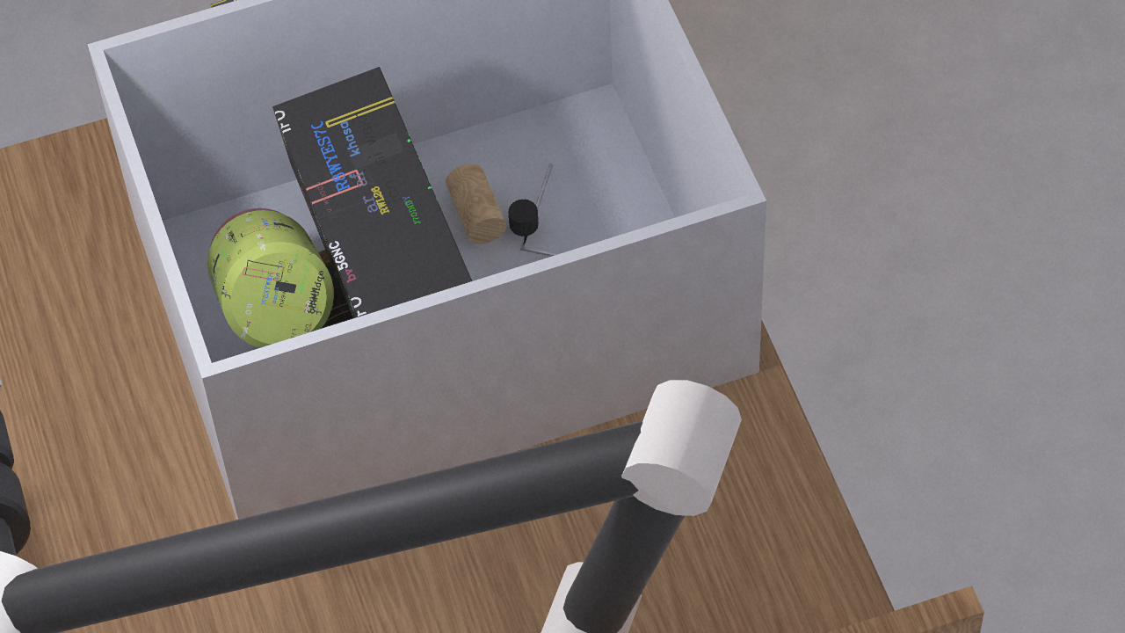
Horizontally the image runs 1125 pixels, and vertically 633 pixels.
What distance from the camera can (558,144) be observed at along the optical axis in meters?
2.302

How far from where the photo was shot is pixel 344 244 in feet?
6.670

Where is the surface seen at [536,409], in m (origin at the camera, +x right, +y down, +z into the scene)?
(-0.019, 0.067, 2.117)

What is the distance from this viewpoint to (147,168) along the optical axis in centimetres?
221.6

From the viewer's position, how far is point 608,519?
181.8 centimetres

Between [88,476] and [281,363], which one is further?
[88,476]

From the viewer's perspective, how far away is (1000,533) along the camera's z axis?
2879mm

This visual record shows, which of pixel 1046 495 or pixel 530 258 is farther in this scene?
pixel 1046 495

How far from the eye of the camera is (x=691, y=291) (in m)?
2.061

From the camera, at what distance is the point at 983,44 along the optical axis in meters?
3.211

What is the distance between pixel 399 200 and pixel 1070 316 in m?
1.161

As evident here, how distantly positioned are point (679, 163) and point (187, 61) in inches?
14.56

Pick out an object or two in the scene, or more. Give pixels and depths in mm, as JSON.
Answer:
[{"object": "hex key", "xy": [537, 205], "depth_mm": 2268}, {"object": "cylinder", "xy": [475, 203], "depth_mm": 2236}]

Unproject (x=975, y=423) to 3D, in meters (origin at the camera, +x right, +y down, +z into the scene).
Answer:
(0.414, 0.107, 2.949)

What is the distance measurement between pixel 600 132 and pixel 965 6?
1.040 m

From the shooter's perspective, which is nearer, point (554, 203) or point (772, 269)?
point (554, 203)

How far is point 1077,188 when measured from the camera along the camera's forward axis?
122.12 inches

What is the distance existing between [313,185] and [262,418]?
17.3cm
